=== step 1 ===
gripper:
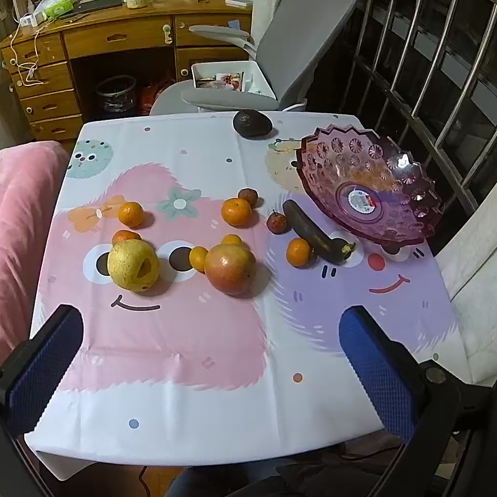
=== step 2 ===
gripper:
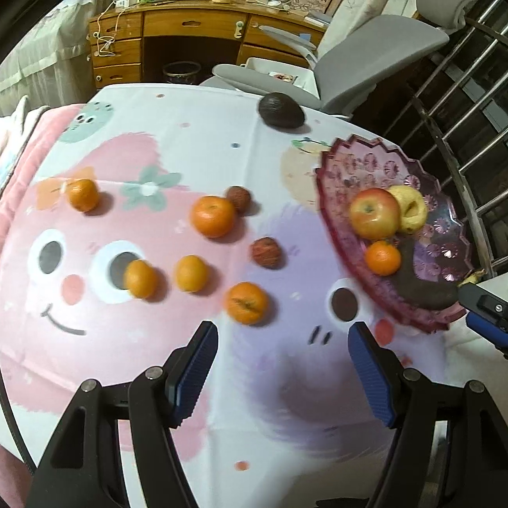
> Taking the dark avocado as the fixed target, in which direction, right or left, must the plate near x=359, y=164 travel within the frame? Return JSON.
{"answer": "left"}
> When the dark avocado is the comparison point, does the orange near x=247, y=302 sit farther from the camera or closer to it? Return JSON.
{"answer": "closer"}
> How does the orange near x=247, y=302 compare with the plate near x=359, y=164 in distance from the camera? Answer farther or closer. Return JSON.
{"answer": "closer"}
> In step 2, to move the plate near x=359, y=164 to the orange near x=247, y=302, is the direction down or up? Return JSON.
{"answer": "down"}
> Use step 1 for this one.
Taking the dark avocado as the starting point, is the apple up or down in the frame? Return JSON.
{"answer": "down"}
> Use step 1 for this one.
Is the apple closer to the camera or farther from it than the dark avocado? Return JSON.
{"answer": "closer"}
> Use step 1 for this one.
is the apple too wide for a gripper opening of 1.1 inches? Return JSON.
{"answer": true}
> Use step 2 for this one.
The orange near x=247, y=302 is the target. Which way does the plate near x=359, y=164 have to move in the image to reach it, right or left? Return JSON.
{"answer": "left"}
